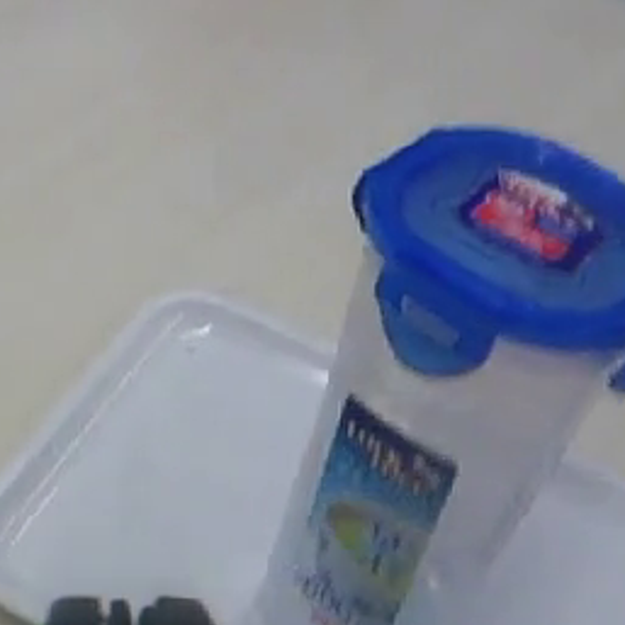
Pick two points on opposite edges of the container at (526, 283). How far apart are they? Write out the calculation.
Physical size: about 18.5 cm
Edge pixels: (260, 606), (589, 162)
Size in pixels = sqrt((589 - 260)^2 + (606 - 162)^2) = 553 px
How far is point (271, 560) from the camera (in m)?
0.433
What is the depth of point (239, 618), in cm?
43.2
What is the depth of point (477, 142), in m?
0.352
